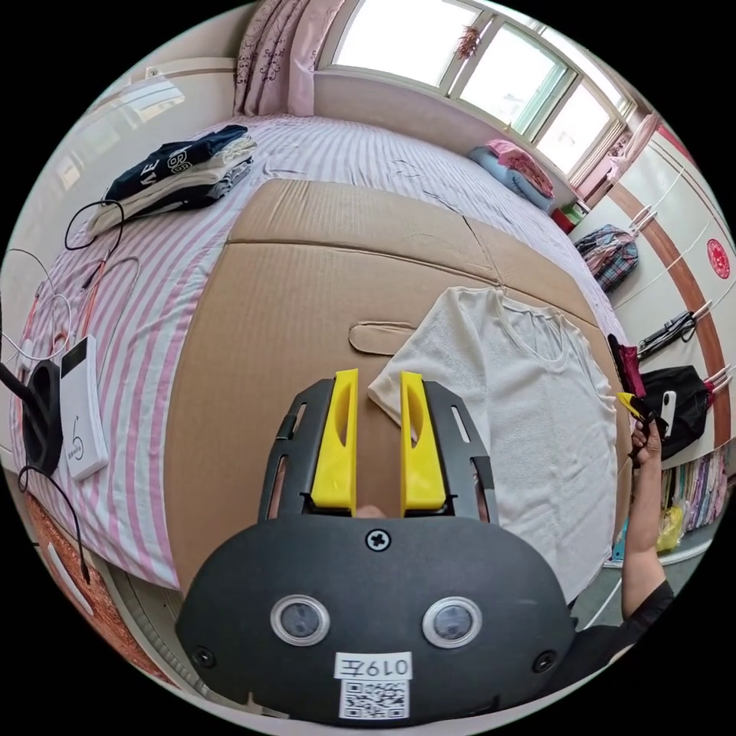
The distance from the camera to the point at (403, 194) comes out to 61 centimeters.
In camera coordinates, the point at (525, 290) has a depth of 52 centimeters.
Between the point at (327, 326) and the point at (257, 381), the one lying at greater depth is the point at (327, 326).
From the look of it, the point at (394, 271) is 39 centimeters from the camera.
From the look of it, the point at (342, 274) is 35 centimeters from the camera.
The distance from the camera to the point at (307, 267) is 34 centimeters.
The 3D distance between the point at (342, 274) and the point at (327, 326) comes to 11 centimeters.
